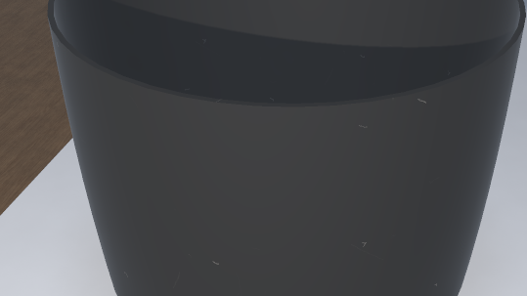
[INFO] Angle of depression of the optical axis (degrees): 33 deg
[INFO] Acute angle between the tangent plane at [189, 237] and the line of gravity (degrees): 2 deg
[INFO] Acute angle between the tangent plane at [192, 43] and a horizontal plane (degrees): 88 deg
